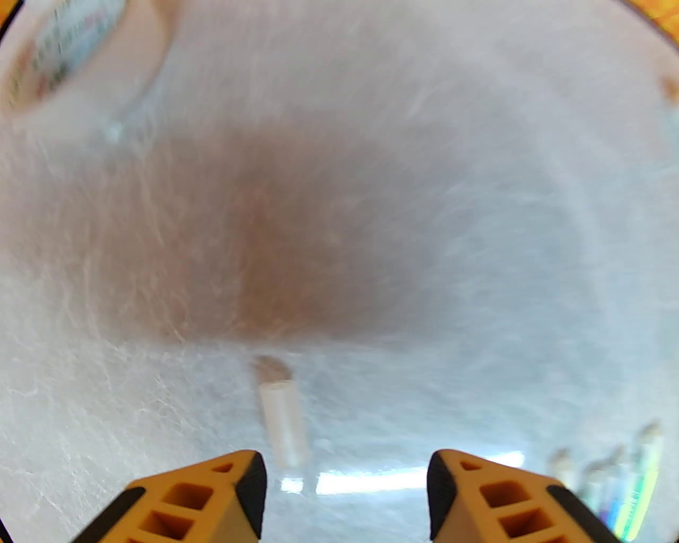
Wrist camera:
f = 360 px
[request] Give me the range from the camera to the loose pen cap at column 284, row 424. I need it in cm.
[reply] The loose pen cap at column 284, row 424 sits about 14.5 cm away.
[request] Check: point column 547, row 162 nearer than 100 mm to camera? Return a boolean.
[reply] False
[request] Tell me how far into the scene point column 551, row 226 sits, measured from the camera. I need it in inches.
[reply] It's about 6.0 in away.
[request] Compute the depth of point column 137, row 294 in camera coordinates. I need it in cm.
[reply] About 13.9 cm.
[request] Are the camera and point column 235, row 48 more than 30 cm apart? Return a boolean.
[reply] False
